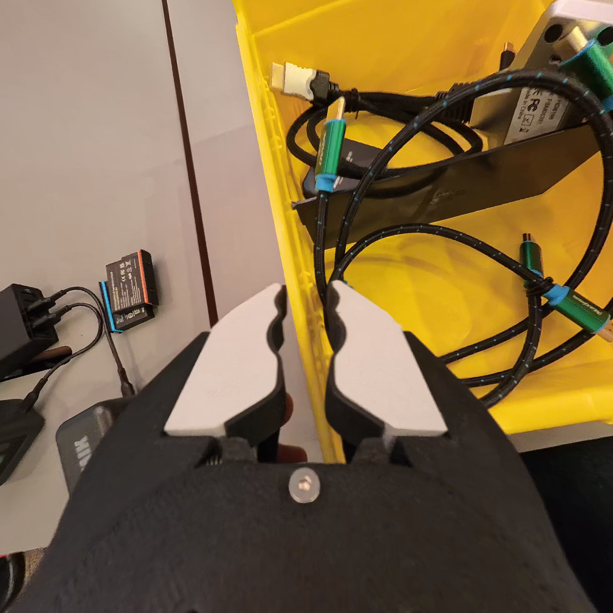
### What's the depth to the spot at pixel column 546, row 384 (meters)? Round it. Just the number.
0.16

### i need the depth for the spot at pixel column 161, row 407
[meters] Round it. Just the number.
0.07

### Say the depth of the spot at pixel column 70, row 478. [meters] Round it. Just the number.
0.18

### Say the depth of the spot at pixel column 576, row 61. [meters] Round it. Just the number.
0.12

### Give the range difference of the spot at pixel column 601, row 568 relative to the spot at pixel column 509, row 91. [meters] Round it. Just the number.
0.04

### What is the depth value of the spot at pixel column 385, row 84 (meters)? Round it. Just the number.
0.23

